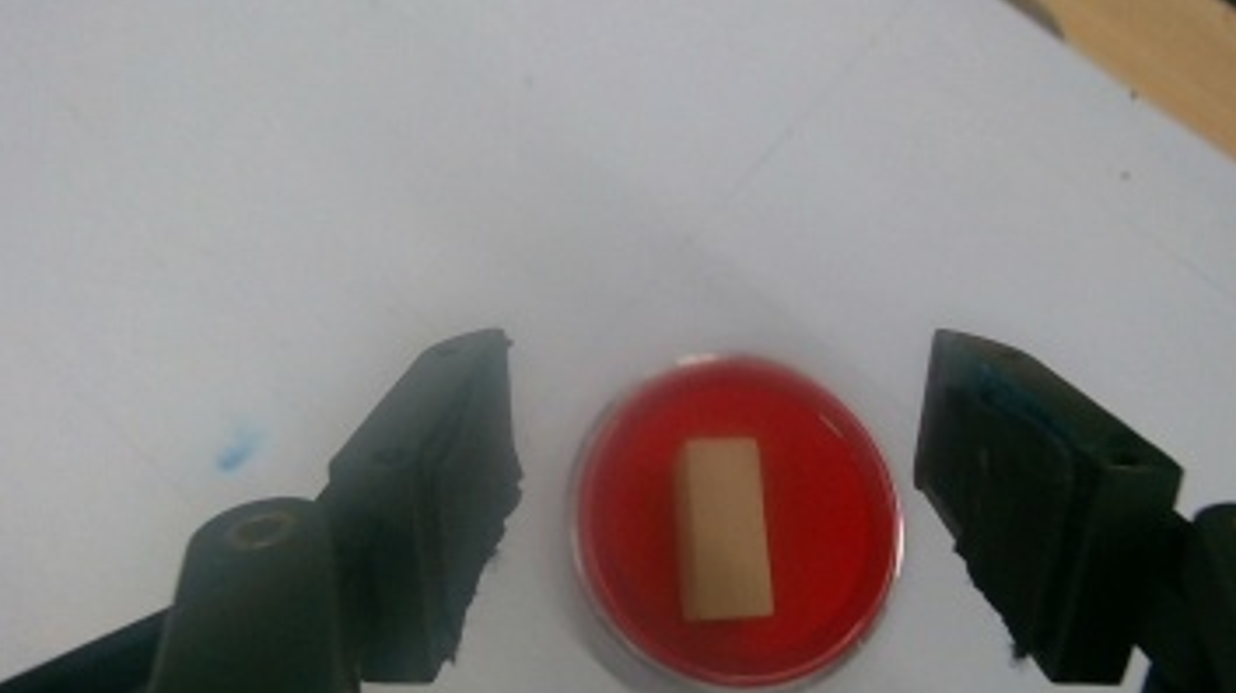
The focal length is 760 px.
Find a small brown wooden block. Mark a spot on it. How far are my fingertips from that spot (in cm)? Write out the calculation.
Where the fingertips would meet: pixel (717, 407), depth ≈ 11.2 cm
Small brown wooden block: pixel (716, 477), depth ≈ 15.6 cm
Ahead = object depth - fingertip depth = 15.6 - 11.2 = 4.4 cm
Right of the fingertips ≈ 0.3 cm
Down from the fingertips ≈ 1.7 cm
Distance = sqrt(ahead^2 + right^2 + down^2) = sqrt(4.4^2 + 0.3^2 + 1.7^2) = 4.7 cm
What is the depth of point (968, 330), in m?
0.22
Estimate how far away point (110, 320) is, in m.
0.19
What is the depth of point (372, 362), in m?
0.19
